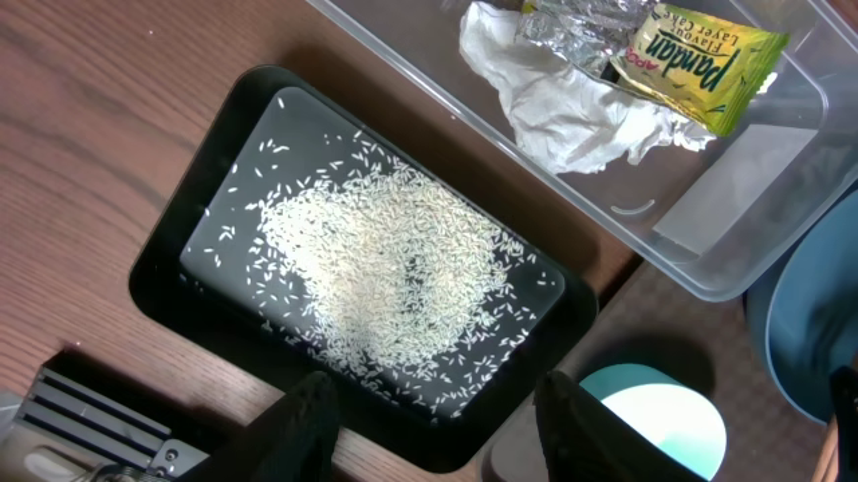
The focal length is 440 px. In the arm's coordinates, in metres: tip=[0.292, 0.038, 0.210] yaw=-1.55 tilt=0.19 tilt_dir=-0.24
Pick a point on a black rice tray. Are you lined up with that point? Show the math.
Black rice tray: pixel (287, 146)
Where the gripper would land: (415, 205)
Offset right in the picture ≈ -0.085 m
Offset up in the picture ≈ 0.040 m
Picture right, in the arm's axes = (cos(yaw), sin(yaw)) = (cos(-1.55), sin(-1.55)) = (0.021, -1.000)
Picture up, in the arm's axes = (-sin(yaw), cos(yaw)) = (1.000, 0.021)
Move = offset right * picture right + offset up * picture up = -0.085 * (0.021, -1.000) + 0.040 * (1.000, 0.021) = (0.038, 0.086) m
Goal = tip + move = (0.292, 0.038) + (0.038, 0.086) = (0.330, 0.124) m
Distance to move = sqrt(0.038^2 + 0.086^2) = 0.094 m
Lined up (within 0.02 m)? 0.094 >= 0.02, so no
